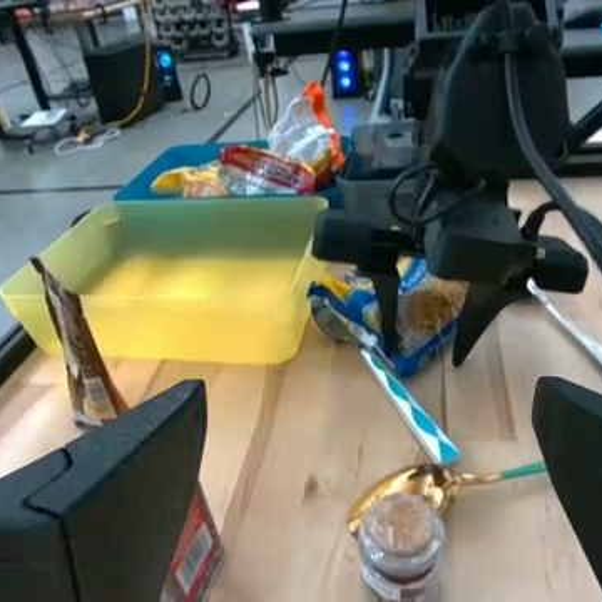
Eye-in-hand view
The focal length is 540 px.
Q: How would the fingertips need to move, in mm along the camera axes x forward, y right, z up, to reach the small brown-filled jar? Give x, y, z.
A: [129, 25, -81]
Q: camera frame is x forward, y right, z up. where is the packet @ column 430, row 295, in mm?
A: [439, 87, 9]
